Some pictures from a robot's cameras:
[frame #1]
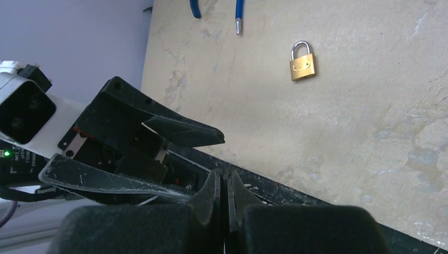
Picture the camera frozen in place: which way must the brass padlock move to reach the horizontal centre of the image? left
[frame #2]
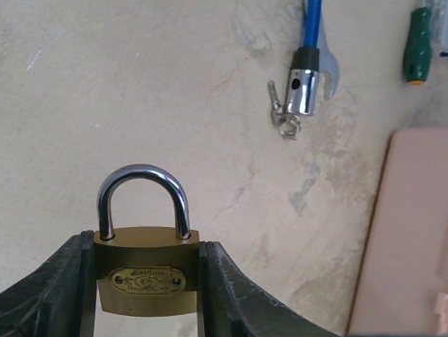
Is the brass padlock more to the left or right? left
